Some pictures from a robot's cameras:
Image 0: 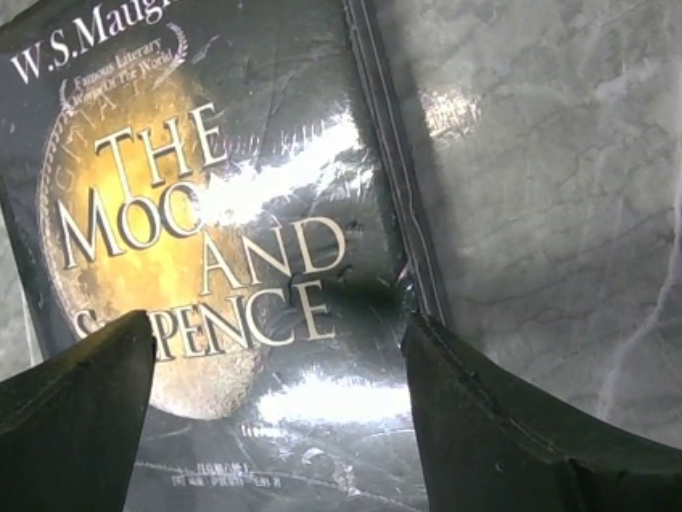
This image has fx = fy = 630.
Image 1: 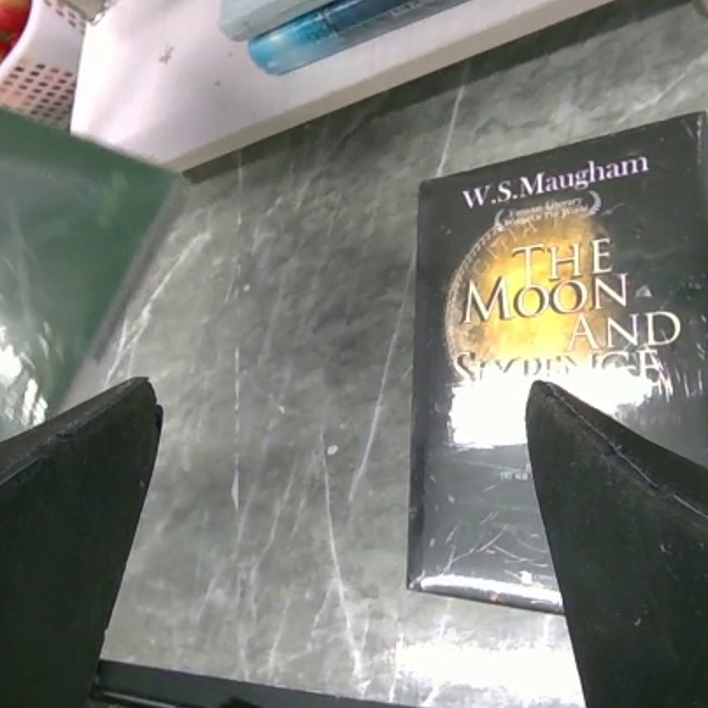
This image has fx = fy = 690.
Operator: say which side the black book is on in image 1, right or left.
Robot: right
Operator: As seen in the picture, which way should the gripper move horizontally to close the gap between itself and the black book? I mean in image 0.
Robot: left
